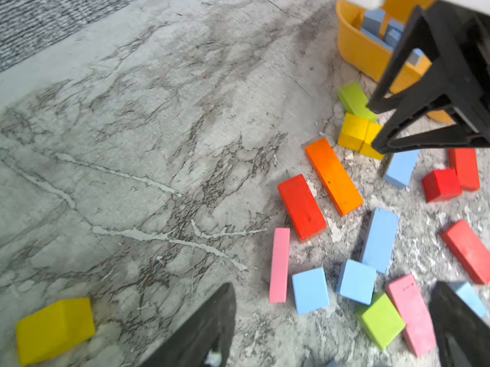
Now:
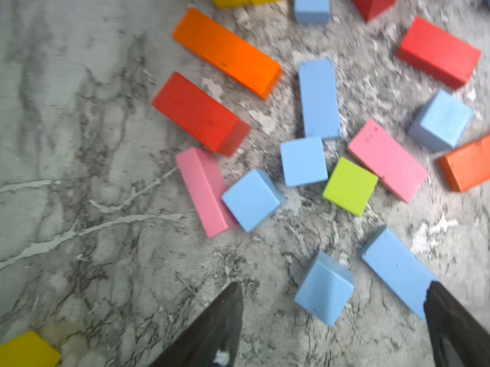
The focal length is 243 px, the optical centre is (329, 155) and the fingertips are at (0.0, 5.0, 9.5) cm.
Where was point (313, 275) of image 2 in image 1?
out of view
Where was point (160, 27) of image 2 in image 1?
[296, 135]
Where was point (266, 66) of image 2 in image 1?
[355, 197]
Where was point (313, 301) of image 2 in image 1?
out of view
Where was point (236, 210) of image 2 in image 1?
[297, 293]
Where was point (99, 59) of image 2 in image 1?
[251, 133]
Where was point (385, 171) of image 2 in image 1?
[409, 321]
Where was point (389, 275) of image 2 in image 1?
out of view
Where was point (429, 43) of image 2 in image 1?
[465, 239]
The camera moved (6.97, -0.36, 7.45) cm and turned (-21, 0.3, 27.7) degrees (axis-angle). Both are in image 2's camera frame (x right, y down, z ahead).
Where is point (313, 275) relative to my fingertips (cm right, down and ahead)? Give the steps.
Same point in image 1: out of view, so can't triangulate
Estimated depth ~ 15.9 cm
Right of the camera ~ -1.0 cm
Down from the camera ~ 7.4 cm
Offset = (right, down, depth) - fingertips = (-1.0, 7.4, 15.9) - (0.0, 5.0, 9.5) = (-1.0, 2.4, 6.4) cm
Between the fingers? no
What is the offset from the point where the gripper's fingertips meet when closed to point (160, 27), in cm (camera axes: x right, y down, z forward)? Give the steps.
Same point in image 1: (296, 135)
Lens distortion: small
Corrected for the turn = (296, 135) rotated by (21, -0.3, -27.7) degrees = (263, 63)
Shift in x = 263 - 160 = 103 px
Pixels from centre = 263 - 329 = -66 px
Depth = (focal length * move right - pixels from centre * move ahead) / shift = (243 * 6.97 - (-66) * 7.45) / 103 = (1693.71 - (-491.7)) / 103 = 2185.41 / 103 = 21.2 cm
Right of the camera ~ -14.8 cm
Down from the camera ~ -10.4 cm
Offset = (right, down, depth) - fingertips = (-14.8, -10.4, 21.2) - (0.0, 5.0, 9.5) = (-14.8, -15.4, 11.7) cm
Between the fingers? no
